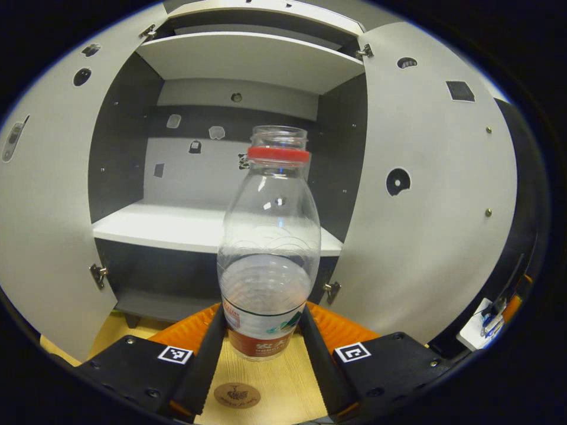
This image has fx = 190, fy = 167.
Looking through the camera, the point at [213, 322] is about 100 millimetres away.
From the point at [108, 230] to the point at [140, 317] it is 312 millimetres.
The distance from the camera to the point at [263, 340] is 99 millimetres.
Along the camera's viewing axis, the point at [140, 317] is 314 millimetres out.
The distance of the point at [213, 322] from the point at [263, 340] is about 37 millimetres.
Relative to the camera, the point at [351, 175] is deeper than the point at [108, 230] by 139 millimetres.
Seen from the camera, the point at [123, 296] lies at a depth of 260 millimetres.
